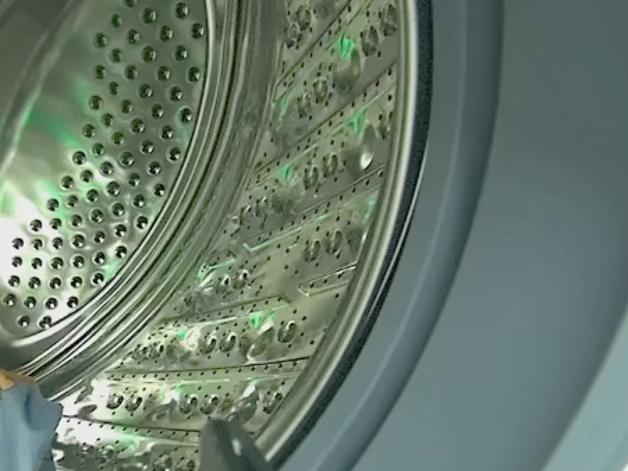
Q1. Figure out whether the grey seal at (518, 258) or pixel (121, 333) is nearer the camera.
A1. grey seal at (518, 258)

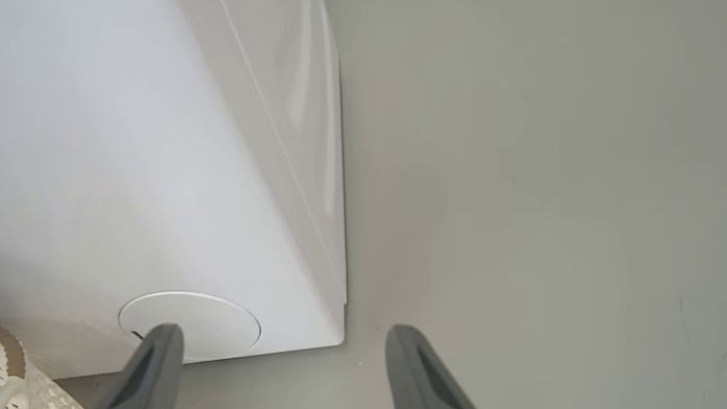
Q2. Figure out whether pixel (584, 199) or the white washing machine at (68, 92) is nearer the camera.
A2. white washing machine at (68, 92)

